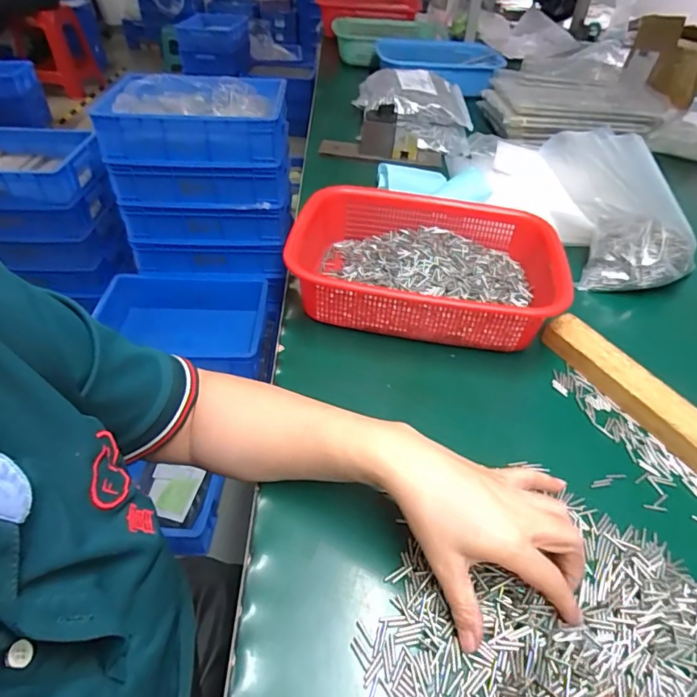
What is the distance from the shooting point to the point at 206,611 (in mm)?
462

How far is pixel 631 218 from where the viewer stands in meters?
0.580

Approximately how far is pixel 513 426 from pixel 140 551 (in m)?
0.320

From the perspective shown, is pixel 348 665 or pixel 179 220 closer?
pixel 348 665

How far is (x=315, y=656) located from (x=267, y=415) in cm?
15.9

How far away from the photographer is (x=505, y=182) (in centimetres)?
81.3

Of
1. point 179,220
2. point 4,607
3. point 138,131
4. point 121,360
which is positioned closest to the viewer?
point 4,607

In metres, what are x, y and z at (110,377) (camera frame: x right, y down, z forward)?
(-0.154, 0.019, 0.312)

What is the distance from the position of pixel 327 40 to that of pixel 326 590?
1474 millimetres

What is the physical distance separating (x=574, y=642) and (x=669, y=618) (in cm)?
7.1

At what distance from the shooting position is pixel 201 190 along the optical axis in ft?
3.758

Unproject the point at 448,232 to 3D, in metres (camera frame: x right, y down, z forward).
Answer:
(0.125, -0.145, 0.603)

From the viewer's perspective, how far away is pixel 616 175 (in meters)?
0.544

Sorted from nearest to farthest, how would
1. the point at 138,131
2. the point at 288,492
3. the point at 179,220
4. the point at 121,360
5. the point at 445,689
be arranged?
the point at 445,689, the point at 121,360, the point at 288,492, the point at 138,131, the point at 179,220

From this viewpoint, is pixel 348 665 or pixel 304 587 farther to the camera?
pixel 304 587

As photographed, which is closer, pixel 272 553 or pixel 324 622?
pixel 324 622

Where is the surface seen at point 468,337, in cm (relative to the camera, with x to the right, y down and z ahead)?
(12.3, -1.1, 49.4)

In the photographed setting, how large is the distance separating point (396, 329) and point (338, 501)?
0.197 metres

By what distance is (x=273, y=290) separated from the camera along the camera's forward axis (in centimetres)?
134.0

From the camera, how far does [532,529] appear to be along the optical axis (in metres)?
0.307

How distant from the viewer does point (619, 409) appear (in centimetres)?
45.6

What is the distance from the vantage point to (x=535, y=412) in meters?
0.453
